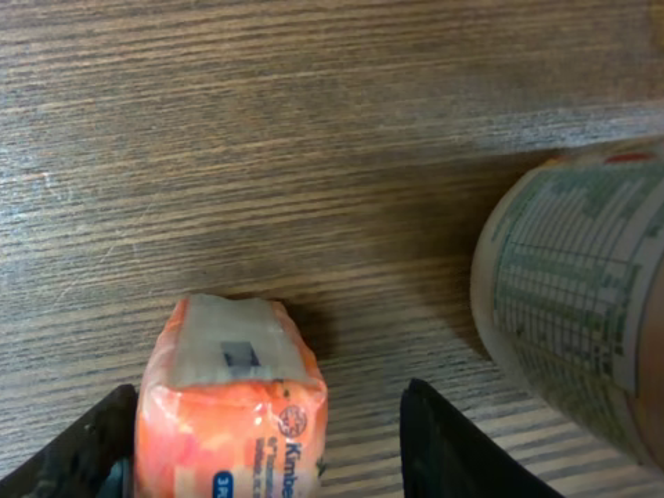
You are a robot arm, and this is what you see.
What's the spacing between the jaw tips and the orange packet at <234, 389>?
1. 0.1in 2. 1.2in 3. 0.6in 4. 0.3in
2. 1.2in
